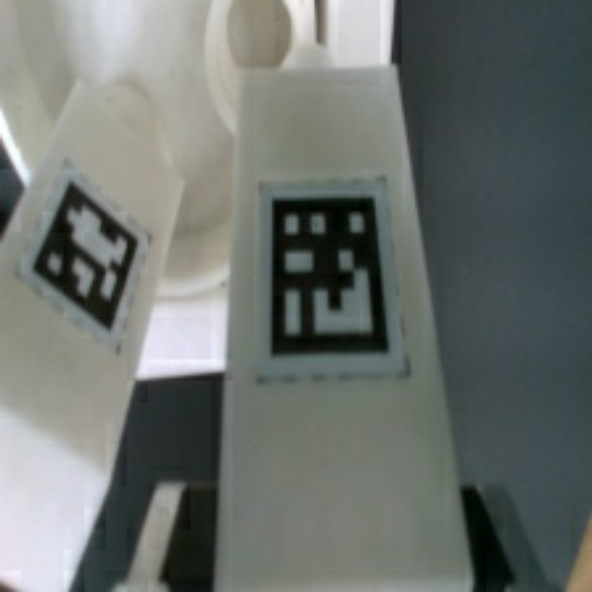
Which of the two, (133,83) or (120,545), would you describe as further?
(120,545)

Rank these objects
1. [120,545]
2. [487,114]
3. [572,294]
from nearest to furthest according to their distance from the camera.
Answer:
[487,114] < [572,294] < [120,545]

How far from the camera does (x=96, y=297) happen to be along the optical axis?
0.110 metres

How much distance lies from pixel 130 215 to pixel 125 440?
0.120 metres

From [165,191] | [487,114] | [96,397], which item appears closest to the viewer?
[96,397]

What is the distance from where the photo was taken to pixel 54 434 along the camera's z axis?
95 mm

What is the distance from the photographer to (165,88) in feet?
0.499

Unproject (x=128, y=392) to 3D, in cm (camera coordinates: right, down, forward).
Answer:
(-4.4, 1.5, 10.8)

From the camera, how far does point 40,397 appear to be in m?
0.095

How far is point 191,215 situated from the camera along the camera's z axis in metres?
0.166

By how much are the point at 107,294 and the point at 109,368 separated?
1.3cm

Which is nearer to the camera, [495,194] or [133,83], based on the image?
[133,83]

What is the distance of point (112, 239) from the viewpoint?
4.66 inches

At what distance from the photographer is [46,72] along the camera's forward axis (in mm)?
142

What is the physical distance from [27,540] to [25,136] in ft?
0.243

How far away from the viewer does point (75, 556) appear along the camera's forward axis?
10.7cm

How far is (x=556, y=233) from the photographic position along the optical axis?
0.196m

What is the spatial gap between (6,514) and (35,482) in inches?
0.43

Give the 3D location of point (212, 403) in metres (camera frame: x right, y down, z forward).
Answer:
(-0.045, 0.033, 0.216)

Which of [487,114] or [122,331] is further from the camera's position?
[487,114]

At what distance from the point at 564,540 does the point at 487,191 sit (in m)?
0.176

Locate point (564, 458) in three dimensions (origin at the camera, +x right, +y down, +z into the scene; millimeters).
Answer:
(157, 56, 249)

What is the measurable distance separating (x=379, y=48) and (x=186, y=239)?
0.084 meters
